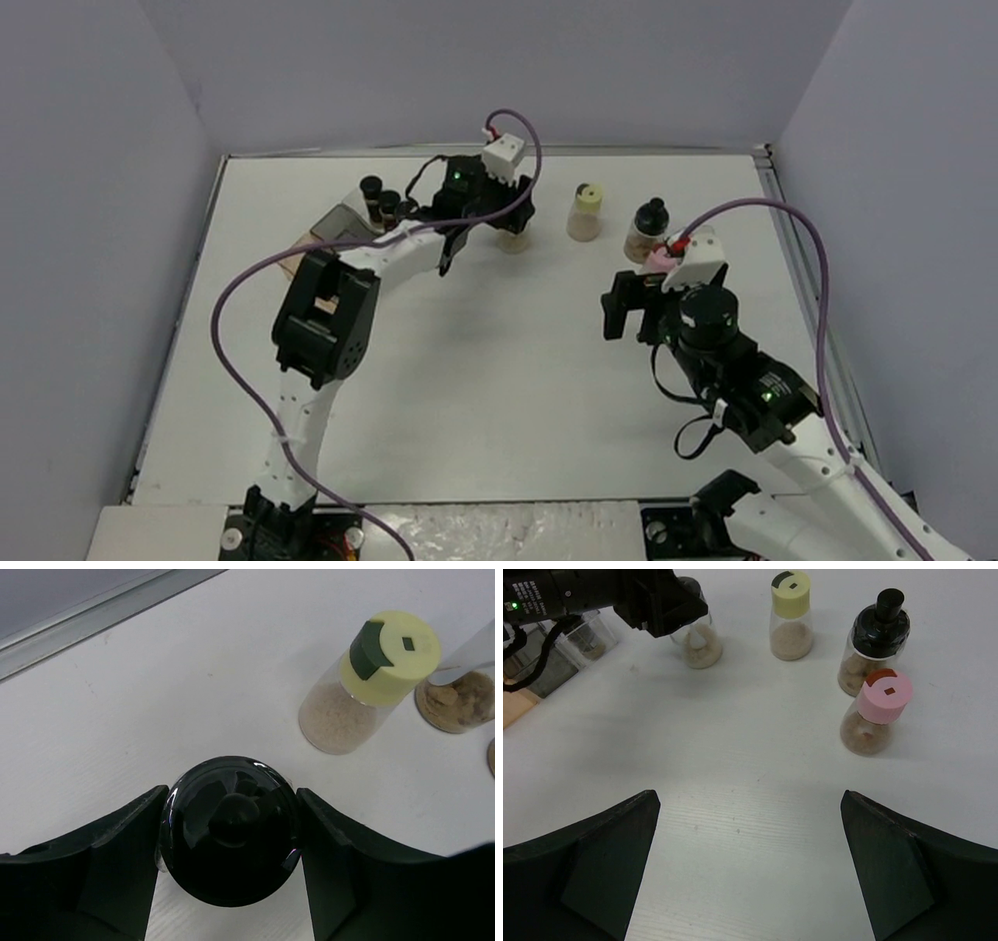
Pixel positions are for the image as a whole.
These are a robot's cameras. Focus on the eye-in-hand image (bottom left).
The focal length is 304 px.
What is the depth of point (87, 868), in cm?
7.3
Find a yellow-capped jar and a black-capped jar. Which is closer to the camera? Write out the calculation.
Yellow-capped jar: at (371, 677), depth ≈ 16.7 cm
Black-capped jar: at (230, 856), depth ≈ 11.6 cm
Comparison: 11.6 < 16.7
Closer: black-capped jar
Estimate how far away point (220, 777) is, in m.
0.126
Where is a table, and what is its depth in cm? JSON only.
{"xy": [154, 685], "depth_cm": 25.8}
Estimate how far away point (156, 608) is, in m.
0.281
